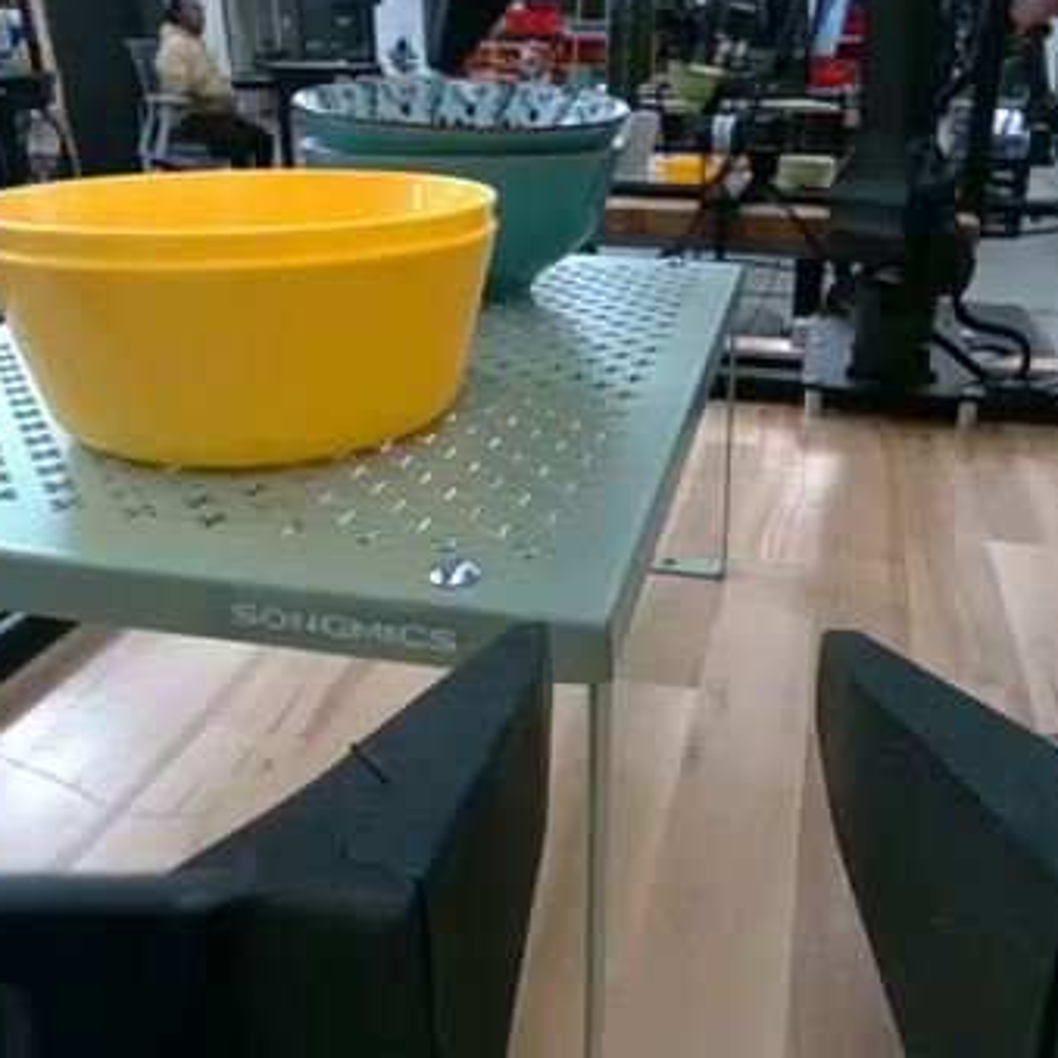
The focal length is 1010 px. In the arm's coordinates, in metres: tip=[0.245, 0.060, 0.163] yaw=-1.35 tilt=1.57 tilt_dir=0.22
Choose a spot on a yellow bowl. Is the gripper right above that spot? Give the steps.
Yellow bowl: at (213, 366)
Where the gripper would land: below the picture
Error right in the picture ~ -0.093 m
Error up in the picture ~ 0.110 m
Picture right, in the arm's axes = (cos(yaw), sin(yaw)) = (cos(-1.35), sin(-1.35)) = (0.219, -0.976)
Picture up, in the arm's axes = (-sin(yaw), cos(yaw)) = (0.976, 0.219)
Move = error right * picture right + error up * picture up = -0.093 * (0.219, -0.976) + 0.110 * (0.976, 0.219) = (0.087, 0.115) m
Target = tip + move = (0.245, 0.060) + (0.087, 0.115) = (0.332, 0.175) m
Length of the move = sqrt(0.087**2 + 0.115**2) = 0.144 m
Lined up (within 0.02 m)? 0.144 >= 0.02, so no
